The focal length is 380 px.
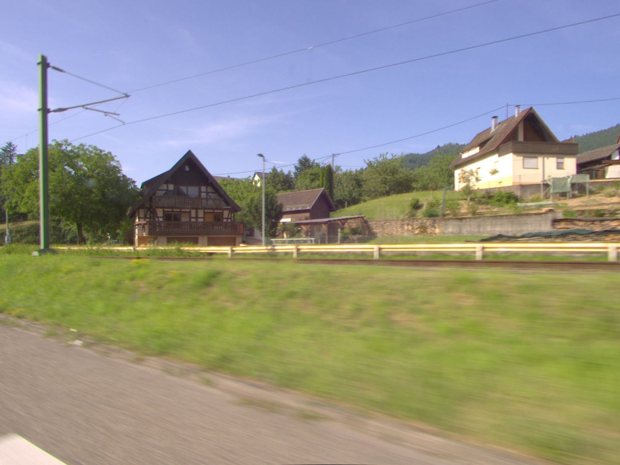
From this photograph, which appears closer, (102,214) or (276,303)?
(276,303)

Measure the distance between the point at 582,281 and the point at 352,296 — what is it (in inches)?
129

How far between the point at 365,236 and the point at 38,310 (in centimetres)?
3125

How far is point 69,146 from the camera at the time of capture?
150 ft

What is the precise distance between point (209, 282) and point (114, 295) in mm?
2044

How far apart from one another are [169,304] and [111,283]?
9.02ft

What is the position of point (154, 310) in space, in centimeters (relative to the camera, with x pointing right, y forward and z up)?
(-265, 662, -129)

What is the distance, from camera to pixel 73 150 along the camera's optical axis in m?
45.5

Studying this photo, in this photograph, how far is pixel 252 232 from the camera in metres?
48.7

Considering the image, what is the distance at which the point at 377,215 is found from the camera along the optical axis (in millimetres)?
39152

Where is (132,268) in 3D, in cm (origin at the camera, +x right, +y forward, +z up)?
(-446, 978, -88)

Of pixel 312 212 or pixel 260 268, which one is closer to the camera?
pixel 260 268

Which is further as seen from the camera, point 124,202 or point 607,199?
point 124,202

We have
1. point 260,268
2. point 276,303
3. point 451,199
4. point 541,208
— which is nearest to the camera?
point 276,303

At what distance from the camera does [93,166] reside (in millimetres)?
43488

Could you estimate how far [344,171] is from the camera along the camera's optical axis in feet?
226

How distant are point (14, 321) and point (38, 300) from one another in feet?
2.53

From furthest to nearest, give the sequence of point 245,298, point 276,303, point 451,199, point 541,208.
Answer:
point 451,199, point 541,208, point 245,298, point 276,303

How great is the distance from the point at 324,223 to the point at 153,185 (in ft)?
55.1

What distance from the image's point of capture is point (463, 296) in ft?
18.2

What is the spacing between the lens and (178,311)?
21.7 ft

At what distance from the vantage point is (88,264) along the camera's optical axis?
11.3m

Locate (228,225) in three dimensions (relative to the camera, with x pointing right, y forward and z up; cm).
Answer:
(-787, 3707, 63)
